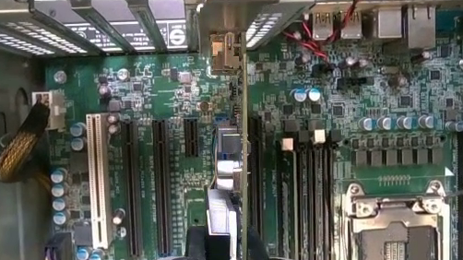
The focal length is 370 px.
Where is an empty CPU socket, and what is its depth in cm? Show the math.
Pixel: (395, 247)
Edges: (351, 237), (448, 248)
Size in pixels = √((448 - 351)² + (248 - 237)²) = 98 px
Real size ≈ 6.9 cm
Distance = focal length × real size / size in pixels = 370 × 6.9 / 98 = 26.1 cm
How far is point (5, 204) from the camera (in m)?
0.199
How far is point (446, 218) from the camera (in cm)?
24.5
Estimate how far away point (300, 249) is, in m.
0.244
